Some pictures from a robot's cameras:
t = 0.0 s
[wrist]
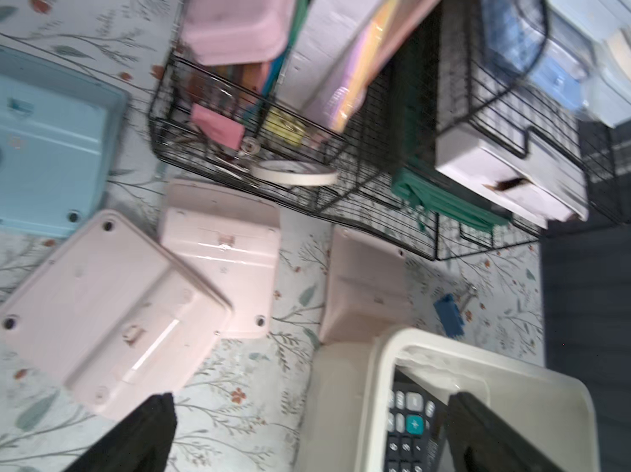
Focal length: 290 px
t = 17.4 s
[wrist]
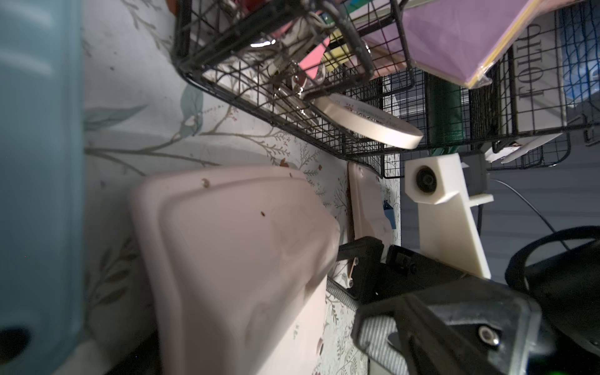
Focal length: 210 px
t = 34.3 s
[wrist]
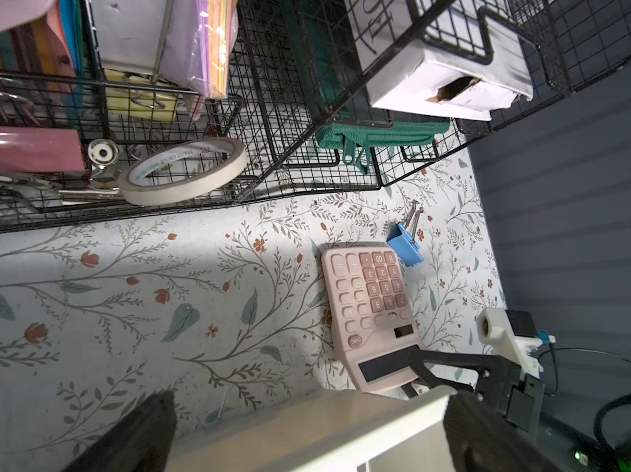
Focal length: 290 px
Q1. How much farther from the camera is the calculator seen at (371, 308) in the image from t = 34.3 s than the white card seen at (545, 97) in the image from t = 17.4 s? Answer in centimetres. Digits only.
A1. 13.4

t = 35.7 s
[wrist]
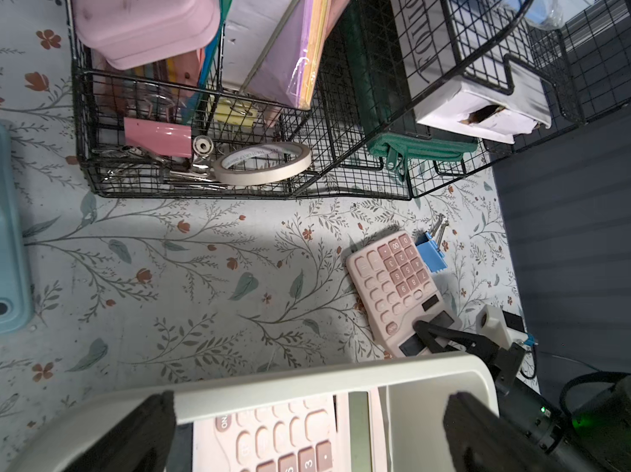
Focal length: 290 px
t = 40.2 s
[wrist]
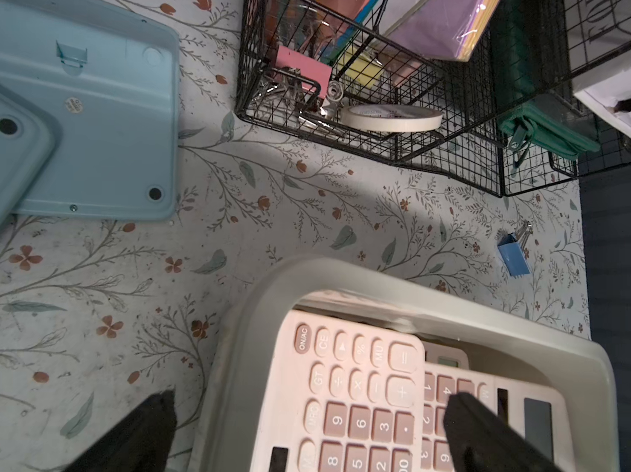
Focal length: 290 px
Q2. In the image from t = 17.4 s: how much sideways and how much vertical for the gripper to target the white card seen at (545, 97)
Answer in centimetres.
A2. 21.7 to the right, then 7.1 up

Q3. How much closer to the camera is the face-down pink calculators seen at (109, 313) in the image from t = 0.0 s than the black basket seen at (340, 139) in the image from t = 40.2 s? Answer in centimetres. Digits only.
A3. 6.9

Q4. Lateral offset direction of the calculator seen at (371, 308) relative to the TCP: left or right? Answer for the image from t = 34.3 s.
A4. right

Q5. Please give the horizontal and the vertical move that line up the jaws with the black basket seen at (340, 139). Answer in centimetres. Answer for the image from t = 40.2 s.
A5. 3.6 to the right, then 4.5 up

